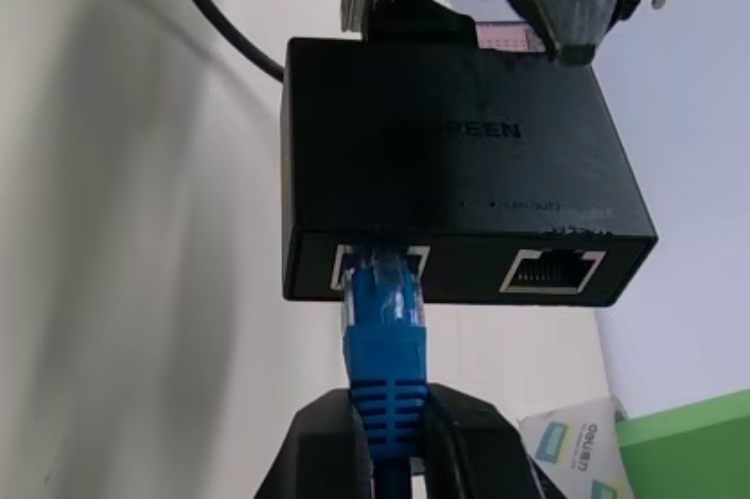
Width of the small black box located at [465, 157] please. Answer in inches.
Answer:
2.5 inches
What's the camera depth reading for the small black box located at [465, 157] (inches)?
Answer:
5.0 inches
